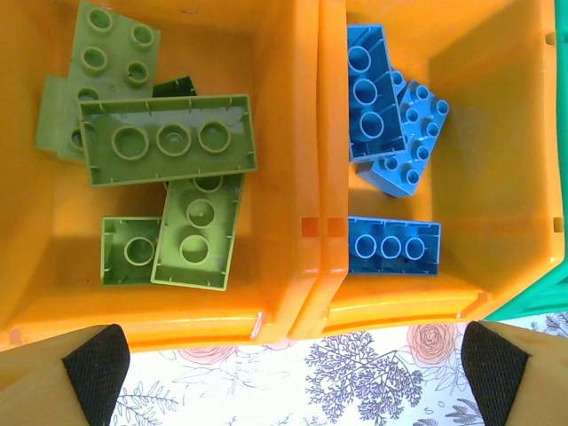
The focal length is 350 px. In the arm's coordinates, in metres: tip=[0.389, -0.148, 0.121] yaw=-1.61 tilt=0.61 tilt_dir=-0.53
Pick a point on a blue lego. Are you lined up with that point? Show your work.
Blue lego: at (385, 246)
Spot straight below the gripper: (248, 301)
Gap right in the picture ~ 0.081 m
Gap up in the picture ~ 0.022 m
Picture right, in the arm's axes = (cos(yaw), sin(yaw)) = (cos(-1.61), sin(-1.61)) = (-0.039, -0.999)
Picture up, in the arm's axes = (-sin(yaw), cos(yaw)) = (0.999, -0.039)
Move = gap right * picture right + gap up * picture up = 0.081 * (-0.039, -0.999) + 0.022 * (0.999, -0.039) = (0.019, -0.082) m
New position = tip + move = (0.389, -0.148) + (0.019, -0.082) = (0.408, -0.230) m
Length of the move = sqrt(0.019**2 + (-0.082)**2) = 0.084 m
Lined up (within 0.02 m)? 0.084 >= 0.02, so no
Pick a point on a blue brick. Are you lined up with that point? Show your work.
Blue brick: at (395, 173)
Spot straight below the gripper: (248, 301)
Gap right in the picture ~ 0.090 m
Gap up in the picture ~ 0.064 m
Picture right, in the arm's axes = (cos(yaw), sin(yaw)) = (cos(-1.61), sin(-1.61)) = (-0.039, -0.999)
Picture up, in the arm's axes = (-sin(yaw), cos(yaw)) = (0.999, -0.039)
Move = gap right * picture right + gap up * picture up = 0.090 * (-0.039, -0.999) + 0.064 * (0.999, -0.039) = (0.060, -0.092) m
New position = tip + move = (0.389, -0.148) + (0.060, -0.092) = (0.449, -0.240) m
Length of the move = sqrt(0.060**2 + (-0.092)**2) = 0.110 m
Lined up (within 0.02 m)? 0.110 >= 0.02, so no
